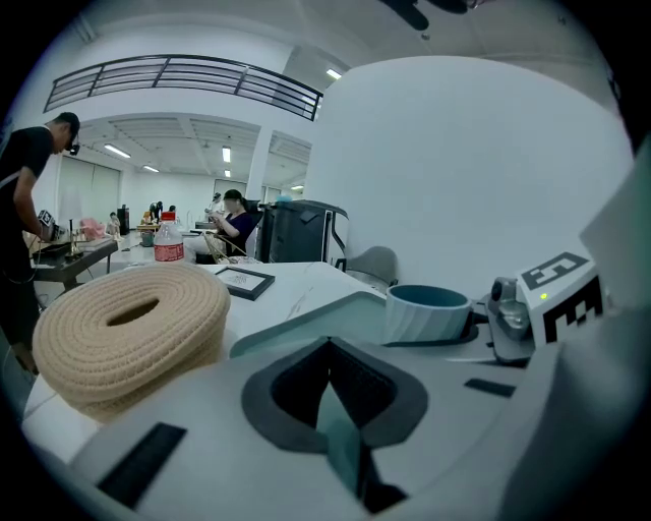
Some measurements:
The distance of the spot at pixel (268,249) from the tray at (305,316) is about 70.1 inches.
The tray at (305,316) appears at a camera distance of 10.2 inches.
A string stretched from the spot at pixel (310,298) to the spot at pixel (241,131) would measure 139.9 inches.
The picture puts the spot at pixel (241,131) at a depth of 86.9 inches.
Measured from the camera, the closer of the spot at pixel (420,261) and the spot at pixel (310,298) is the spot at pixel (310,298).
